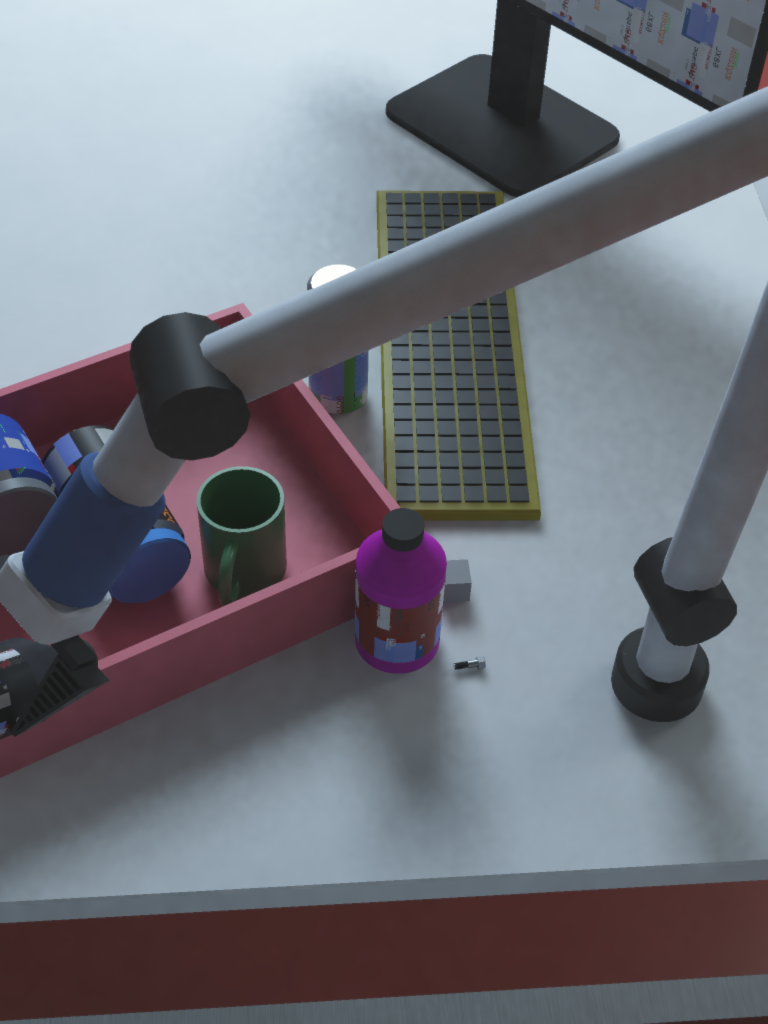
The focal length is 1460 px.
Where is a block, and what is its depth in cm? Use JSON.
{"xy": [457, 581], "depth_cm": 115.5}
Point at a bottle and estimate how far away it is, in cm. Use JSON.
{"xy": [399, 594], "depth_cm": 105.1}
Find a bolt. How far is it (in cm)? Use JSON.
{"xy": [471, 663], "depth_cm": 112.5}
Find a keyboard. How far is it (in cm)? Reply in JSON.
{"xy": [455, 387], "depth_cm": 131.1}
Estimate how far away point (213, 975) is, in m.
1.762
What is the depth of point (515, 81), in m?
1.551
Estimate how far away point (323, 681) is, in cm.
112.0
